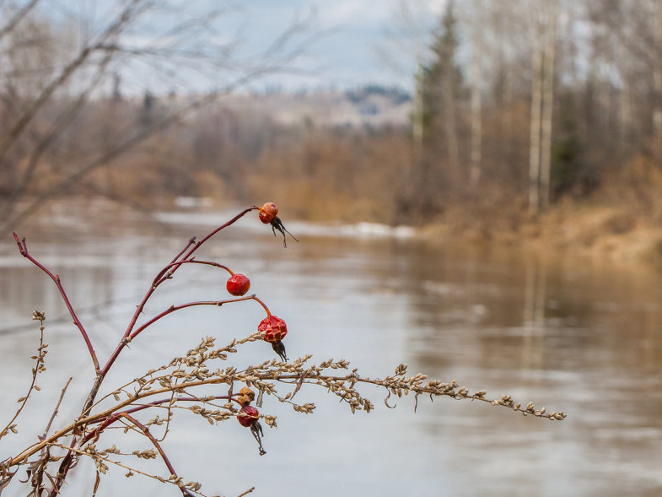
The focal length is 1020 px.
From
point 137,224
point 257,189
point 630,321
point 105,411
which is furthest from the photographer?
point 257,189

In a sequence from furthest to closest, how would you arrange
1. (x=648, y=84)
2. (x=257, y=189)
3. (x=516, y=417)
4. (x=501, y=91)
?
(x=501, y=91)
(x=648, y=84)
(x=257, y=189)
(x=516, y=417)

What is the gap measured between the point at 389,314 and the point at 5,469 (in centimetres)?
1331

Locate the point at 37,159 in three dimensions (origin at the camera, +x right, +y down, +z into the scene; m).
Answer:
(-0.98, -0.30, 3.43)

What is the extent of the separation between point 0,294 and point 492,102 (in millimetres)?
29753

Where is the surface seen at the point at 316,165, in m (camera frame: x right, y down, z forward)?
(-0.61, -3.55, 43.64)

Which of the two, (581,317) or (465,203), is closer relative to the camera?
(581,317)

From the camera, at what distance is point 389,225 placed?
37564mm

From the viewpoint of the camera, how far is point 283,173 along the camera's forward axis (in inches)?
1522

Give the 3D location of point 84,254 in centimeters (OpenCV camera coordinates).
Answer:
(-512, 12, 2139)

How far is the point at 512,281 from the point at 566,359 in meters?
8.50

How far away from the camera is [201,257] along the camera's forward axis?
13.7 meters

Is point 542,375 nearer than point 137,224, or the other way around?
point 137,224

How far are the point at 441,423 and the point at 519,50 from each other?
105 feet

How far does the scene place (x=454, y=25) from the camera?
4392 cm

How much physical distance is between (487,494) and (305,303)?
346 inches

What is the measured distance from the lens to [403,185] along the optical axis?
37.6 metres

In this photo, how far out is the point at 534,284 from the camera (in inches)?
737

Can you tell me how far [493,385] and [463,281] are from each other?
32.7ft

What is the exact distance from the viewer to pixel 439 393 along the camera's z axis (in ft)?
2.69

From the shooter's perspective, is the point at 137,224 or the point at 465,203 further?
the point at 465,203

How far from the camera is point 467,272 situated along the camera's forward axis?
21.0 meters

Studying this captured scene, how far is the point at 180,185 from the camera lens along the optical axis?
14.1 feet
